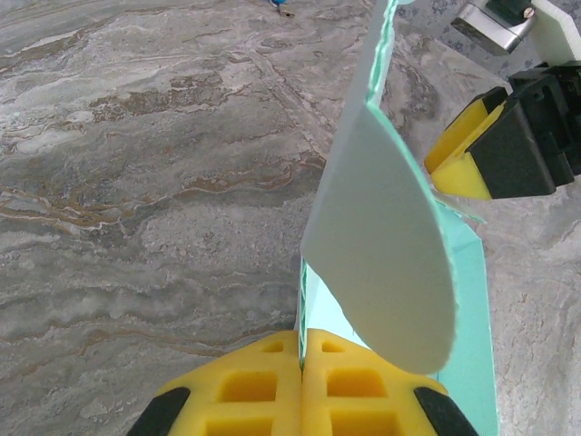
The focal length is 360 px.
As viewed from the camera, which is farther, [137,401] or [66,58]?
[66,58]

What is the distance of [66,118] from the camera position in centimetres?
25.4

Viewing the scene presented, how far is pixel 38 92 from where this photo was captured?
0.260m

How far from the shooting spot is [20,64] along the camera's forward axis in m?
0.270

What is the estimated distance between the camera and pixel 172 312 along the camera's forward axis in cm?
20.2

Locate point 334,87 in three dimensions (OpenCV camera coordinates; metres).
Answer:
(0.043, -0.141, 0.384)

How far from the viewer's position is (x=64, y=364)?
0.172 meters

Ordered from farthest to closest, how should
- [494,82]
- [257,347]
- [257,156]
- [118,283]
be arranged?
[494,82], [257,156], [118,283], [257,347]

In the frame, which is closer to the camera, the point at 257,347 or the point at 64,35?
the point at 257,347

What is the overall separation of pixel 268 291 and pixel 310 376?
6.40 inches

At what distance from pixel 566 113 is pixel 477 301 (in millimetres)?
126

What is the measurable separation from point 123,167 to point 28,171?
5.5cm

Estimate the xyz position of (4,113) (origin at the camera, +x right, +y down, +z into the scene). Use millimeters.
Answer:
(-199, -72, 241)

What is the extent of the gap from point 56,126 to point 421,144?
1.068 feet

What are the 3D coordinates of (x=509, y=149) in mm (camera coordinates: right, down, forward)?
(128, -41, 211)

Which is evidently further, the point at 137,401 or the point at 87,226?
the point at 87,226

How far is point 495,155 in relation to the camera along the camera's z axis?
215 mm

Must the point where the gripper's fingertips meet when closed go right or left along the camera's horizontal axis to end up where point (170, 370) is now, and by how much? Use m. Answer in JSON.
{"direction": "left", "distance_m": 0.066}

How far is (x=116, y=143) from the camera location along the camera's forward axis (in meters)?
0.256

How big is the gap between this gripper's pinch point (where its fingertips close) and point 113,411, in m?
0.128

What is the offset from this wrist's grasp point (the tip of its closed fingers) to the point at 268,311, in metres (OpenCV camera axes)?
(-0.018, 0.022, 0.126)

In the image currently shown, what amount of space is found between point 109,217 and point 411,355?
0.687 ft

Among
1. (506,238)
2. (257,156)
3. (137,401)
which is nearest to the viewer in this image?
(137,401)

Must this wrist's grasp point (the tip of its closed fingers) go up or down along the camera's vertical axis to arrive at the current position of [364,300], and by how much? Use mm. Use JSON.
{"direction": "up", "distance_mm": 19}

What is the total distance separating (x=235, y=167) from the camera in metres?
0.277

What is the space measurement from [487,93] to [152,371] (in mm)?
289

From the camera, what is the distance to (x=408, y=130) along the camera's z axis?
0.379 m
